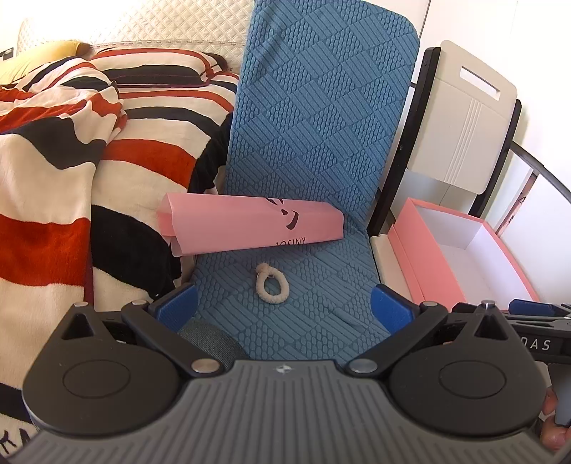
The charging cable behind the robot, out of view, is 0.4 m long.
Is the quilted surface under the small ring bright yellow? No, the quilted surface under the small ring is blue.
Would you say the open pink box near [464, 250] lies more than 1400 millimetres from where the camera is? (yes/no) No
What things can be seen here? Striped fabric, blue quilted padding, a pink item with lettering, a cream ring, an open pink box, a pale panel, and a gripper.
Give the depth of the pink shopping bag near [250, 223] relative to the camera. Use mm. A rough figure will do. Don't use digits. Four hundred fifty-eight millimetres
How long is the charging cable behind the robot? The charging cable is 0.4 m long.
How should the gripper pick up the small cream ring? Close the fingers gently on one side of the ring and lift it straight up.
